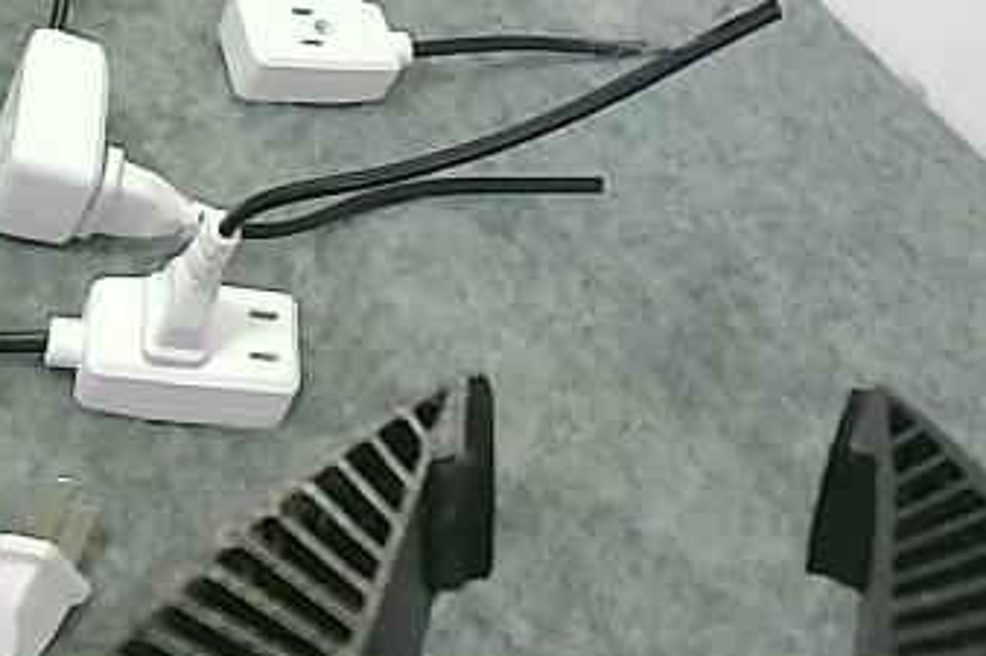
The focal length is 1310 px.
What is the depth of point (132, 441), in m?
0.307
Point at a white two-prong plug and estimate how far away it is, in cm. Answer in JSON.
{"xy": [173, 345], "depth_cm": 30.0}
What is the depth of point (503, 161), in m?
0.428
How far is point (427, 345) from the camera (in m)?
0.366
